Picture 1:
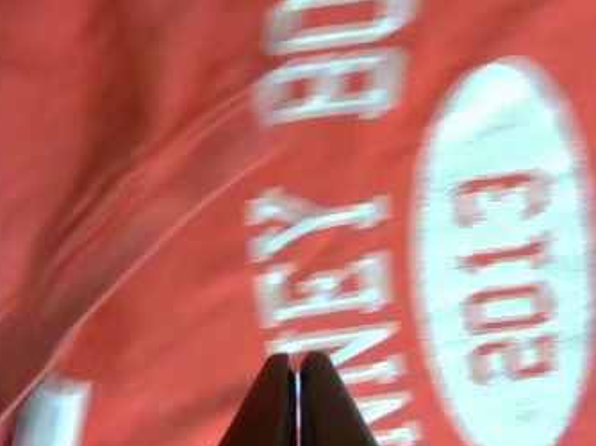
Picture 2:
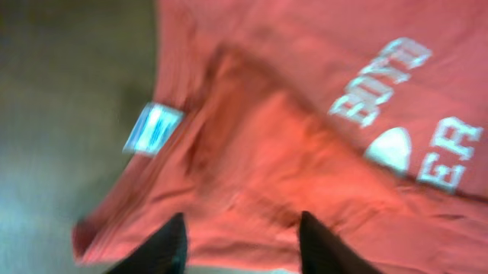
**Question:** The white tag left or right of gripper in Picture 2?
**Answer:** left

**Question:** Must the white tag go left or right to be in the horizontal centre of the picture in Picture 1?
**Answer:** right

